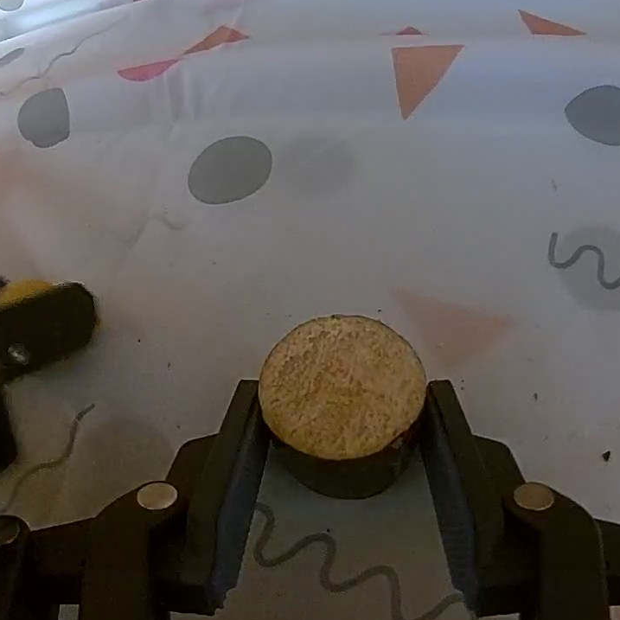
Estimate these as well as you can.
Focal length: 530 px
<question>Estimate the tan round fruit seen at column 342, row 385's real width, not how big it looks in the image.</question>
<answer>3.4 cm</answer>
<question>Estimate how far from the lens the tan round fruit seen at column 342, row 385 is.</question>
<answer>10.4 cm</answer>
